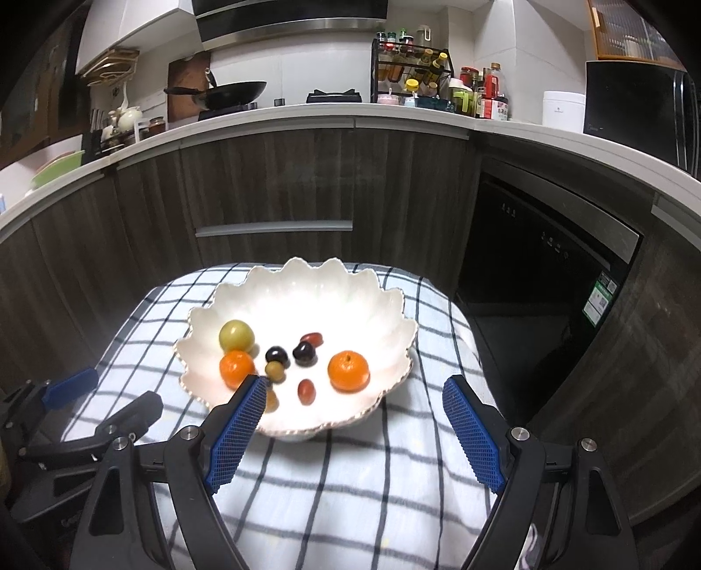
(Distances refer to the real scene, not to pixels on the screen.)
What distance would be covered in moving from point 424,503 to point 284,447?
150 mm

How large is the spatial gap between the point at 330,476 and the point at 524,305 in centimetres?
56.2

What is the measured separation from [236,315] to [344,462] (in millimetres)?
250

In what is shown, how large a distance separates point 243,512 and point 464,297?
91.9 centimetres

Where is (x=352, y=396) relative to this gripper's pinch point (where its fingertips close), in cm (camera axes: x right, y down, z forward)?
(-0.4, 6.5, 15.5)

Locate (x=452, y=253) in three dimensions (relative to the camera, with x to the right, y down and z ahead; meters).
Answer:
(0.360, -0.181, 0.930)

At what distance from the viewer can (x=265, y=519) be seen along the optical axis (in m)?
0.176

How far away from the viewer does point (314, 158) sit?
72.5cm

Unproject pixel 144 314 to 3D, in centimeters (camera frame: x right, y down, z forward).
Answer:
(-38.8, 2.0, 38.6)

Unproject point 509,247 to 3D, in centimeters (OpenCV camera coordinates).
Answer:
(39.8, -14.3, 59.9)

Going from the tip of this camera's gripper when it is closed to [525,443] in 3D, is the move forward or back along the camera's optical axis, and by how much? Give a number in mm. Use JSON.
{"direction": "back", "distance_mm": 66}

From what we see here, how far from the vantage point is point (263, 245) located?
89.8 centimetres

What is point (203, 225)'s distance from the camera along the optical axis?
2.744 feet

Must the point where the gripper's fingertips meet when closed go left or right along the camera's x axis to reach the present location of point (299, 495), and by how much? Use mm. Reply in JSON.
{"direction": "left", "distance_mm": 52}

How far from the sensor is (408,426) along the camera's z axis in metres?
0.260

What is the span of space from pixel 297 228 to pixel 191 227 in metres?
0.414

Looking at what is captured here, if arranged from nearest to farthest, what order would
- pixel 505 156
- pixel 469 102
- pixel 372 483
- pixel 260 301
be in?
pixel 372 483
pixel 260 301
pixel 505 156
pixel 469 102

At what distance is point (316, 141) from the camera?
69.2cm

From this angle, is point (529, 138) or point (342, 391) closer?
point (342, 391)

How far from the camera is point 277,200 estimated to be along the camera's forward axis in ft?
2.639

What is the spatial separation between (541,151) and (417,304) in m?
0.445

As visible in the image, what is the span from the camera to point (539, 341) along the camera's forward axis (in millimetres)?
486

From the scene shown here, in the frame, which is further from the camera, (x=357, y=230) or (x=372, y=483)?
(x=357, y=230)

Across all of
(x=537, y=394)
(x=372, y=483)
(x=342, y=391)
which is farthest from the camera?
(x=537, y=394)

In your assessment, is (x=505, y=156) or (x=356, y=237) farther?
(x=356, y=237)

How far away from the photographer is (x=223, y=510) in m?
0.175

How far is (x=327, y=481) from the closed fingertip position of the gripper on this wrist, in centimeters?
15.9
